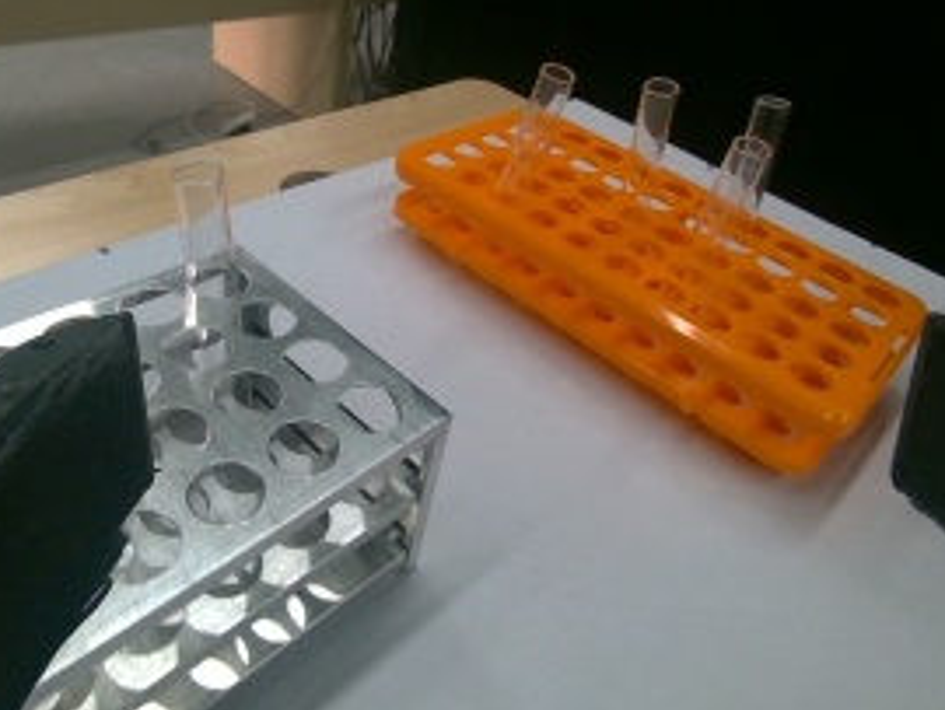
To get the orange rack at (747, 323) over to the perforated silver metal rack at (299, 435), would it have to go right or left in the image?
left
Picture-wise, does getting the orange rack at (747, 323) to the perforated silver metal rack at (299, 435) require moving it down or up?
down
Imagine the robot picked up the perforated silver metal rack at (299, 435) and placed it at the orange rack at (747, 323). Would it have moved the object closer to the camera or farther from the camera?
farther
